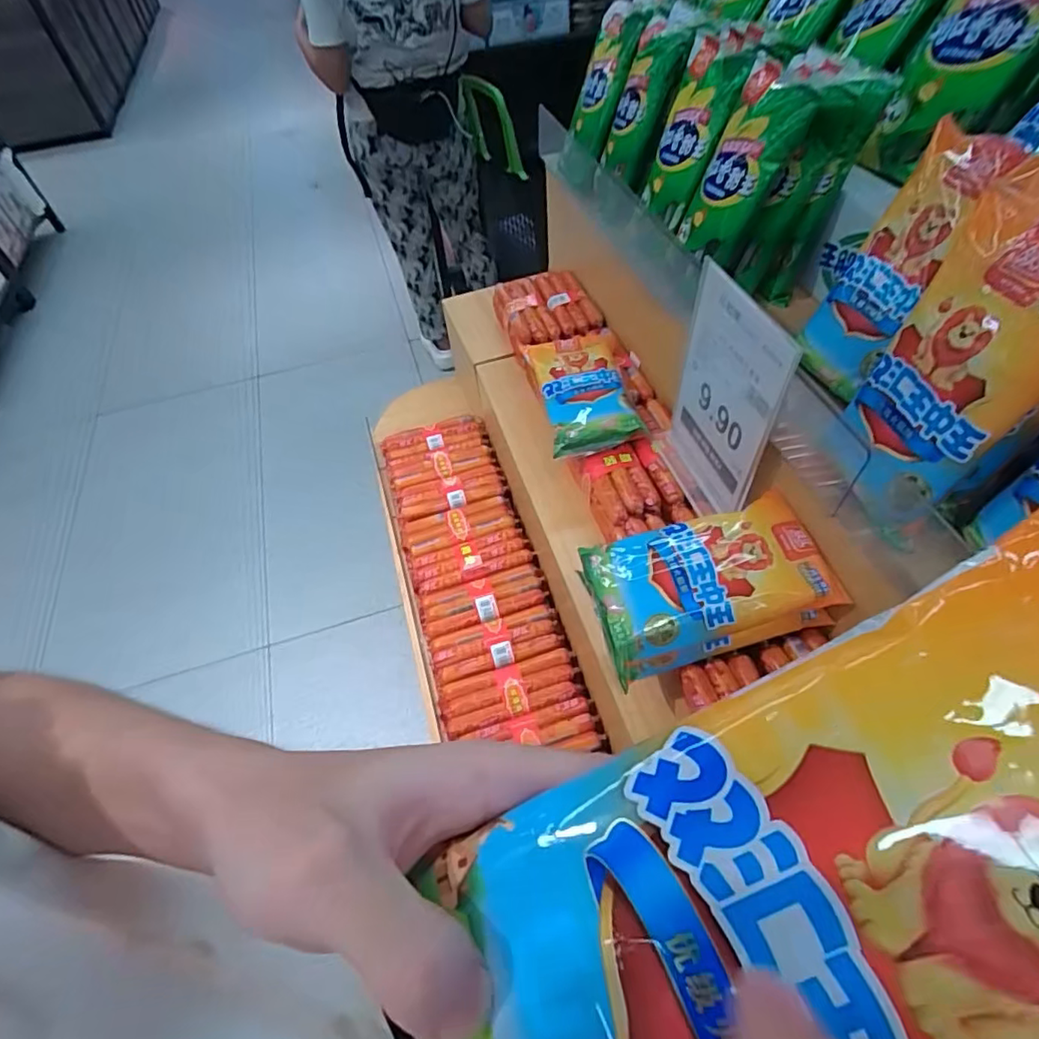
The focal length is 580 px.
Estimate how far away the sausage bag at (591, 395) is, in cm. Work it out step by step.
Edges: (566, 340), (601, 450)
Actual size ≈ 14.8 cm
Size in pixels = √((601 - 566)² + (450 - 340)²) = 115 px
Depth = focal length · actual size / size in pixels = 580 · 14.8 / 115 = 74.6 cm
